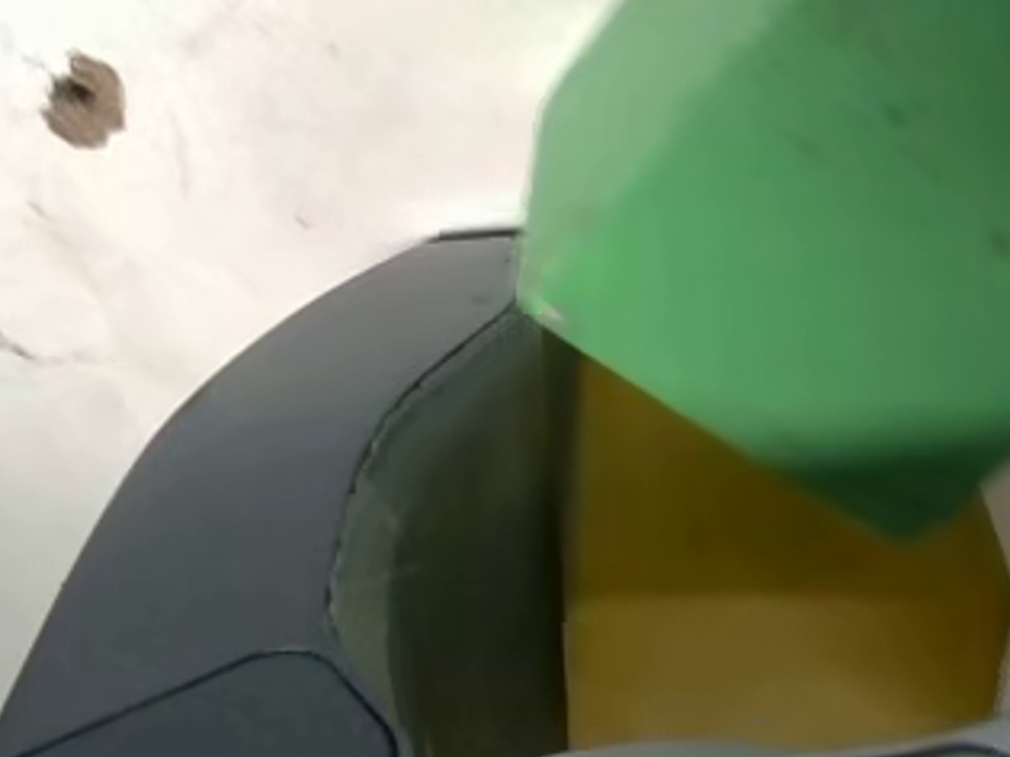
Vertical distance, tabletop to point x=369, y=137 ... 0.0cm
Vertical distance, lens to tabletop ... 12.0cm
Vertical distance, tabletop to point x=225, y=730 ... 7.4cm
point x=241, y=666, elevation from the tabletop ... 7.0cm
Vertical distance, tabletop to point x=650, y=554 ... 3.6cm
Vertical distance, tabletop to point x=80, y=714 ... 7.3cm
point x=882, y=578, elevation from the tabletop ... 3.9cm
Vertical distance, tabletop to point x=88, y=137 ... 0.0cm
